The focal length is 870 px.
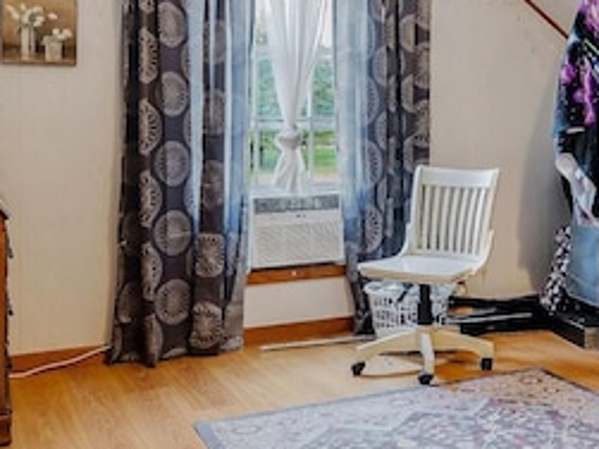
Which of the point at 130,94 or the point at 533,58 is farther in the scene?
the point at 533,58

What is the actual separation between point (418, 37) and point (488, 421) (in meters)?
2.21

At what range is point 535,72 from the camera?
4.96 metres

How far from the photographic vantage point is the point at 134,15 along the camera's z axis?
13.7 ft

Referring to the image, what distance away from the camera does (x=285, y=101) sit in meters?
4.47

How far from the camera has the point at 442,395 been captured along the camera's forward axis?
357 centimetres

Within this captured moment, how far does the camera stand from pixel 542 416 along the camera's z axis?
3.26m

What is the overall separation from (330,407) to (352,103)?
170 centimetres

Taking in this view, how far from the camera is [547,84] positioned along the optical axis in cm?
499

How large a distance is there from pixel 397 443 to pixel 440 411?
1.17 feet

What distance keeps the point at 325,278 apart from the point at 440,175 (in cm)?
84

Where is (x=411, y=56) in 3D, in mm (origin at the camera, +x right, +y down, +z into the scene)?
(598, -899, 4580)

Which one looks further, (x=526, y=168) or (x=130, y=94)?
(x=526, y=168)

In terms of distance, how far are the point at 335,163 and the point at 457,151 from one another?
2.35 ft

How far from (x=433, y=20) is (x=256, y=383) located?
7.09ft

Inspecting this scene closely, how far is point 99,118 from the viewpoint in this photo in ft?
13.9

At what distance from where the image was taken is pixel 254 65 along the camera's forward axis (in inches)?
175

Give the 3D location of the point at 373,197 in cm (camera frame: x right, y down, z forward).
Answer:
(39, -15, 457)

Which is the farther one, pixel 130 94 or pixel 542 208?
pixel 542 208

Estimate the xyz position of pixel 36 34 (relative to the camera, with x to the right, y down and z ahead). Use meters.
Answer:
(-1.15, -0.86, 4.11)

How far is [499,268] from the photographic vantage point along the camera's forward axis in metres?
4.95
